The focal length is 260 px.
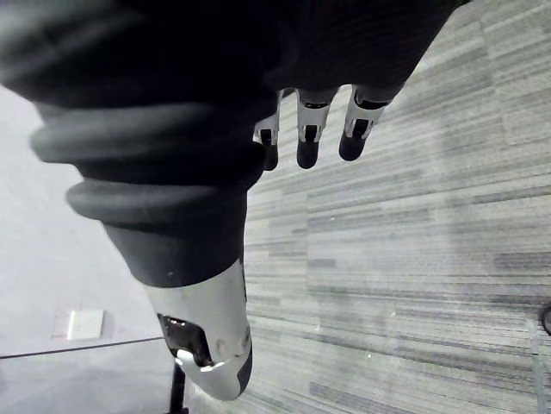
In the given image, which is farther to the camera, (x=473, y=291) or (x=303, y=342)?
(x=303, y=342)

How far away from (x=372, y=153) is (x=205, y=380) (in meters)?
0.76

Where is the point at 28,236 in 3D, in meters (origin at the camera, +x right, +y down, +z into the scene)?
(-0.715, 0.061, 0.764)

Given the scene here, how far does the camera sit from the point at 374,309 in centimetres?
65.5

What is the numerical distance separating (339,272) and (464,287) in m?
0.29

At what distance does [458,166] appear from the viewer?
1.941ft

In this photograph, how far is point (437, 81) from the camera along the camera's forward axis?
66.0 centimetres

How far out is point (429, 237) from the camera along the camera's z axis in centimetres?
60.3

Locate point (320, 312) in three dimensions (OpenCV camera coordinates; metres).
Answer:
(0.150, 0.280, 0.754)

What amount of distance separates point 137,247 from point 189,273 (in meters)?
0.01

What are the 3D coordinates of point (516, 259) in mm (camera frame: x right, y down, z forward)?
(479, 83, 495)

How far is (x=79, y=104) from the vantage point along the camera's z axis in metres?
0.04

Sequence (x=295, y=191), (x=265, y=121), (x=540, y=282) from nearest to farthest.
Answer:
(x=265, y=121) < (x=540, y=282) < (x=295, y=191)

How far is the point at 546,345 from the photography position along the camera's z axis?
44.4 cm

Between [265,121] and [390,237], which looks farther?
[390,237]

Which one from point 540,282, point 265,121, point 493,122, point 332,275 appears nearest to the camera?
point 265,121

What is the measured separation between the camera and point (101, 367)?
2.792 ft

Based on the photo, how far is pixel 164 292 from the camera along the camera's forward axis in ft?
0.23

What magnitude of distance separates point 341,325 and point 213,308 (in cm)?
71.8

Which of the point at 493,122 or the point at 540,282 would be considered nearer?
the point at 540,282

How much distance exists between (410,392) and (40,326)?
3.304ft

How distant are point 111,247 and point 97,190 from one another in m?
1.03

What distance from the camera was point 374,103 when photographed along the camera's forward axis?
0.389ft
